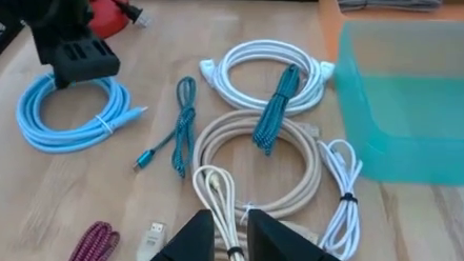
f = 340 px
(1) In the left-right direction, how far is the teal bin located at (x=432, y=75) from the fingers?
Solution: 28.1 cm to the right
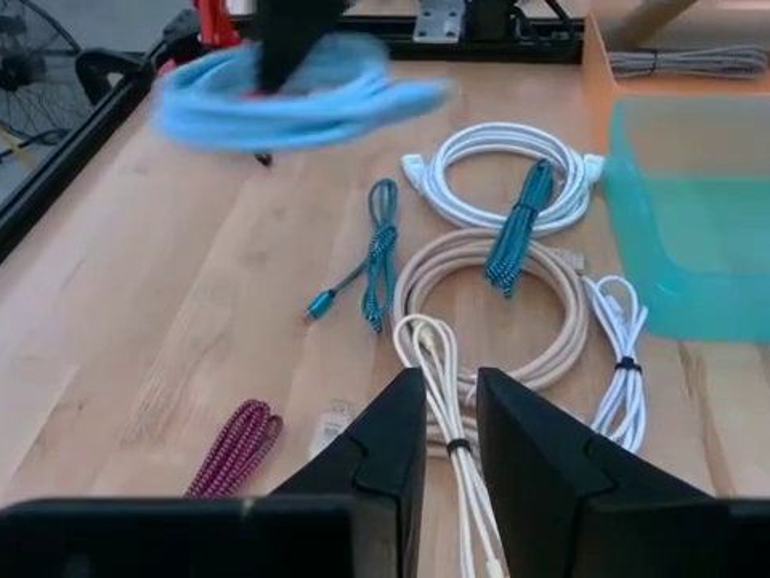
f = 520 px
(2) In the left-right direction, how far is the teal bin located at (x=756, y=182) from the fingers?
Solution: 28.0 cm to the right
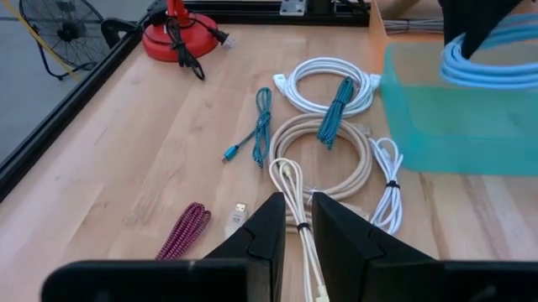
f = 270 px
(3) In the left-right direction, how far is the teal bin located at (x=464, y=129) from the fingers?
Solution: 24.8 cm to the right
